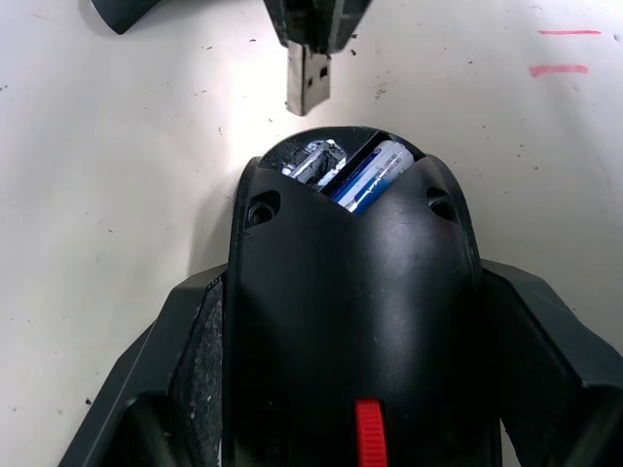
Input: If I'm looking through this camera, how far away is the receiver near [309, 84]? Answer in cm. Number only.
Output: 7.9
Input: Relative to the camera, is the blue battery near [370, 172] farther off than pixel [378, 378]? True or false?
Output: True.
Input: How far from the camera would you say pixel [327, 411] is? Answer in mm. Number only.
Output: 69
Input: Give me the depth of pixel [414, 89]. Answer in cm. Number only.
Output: 13.3
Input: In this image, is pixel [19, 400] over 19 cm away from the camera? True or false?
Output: False.
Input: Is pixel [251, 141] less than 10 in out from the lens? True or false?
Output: True.
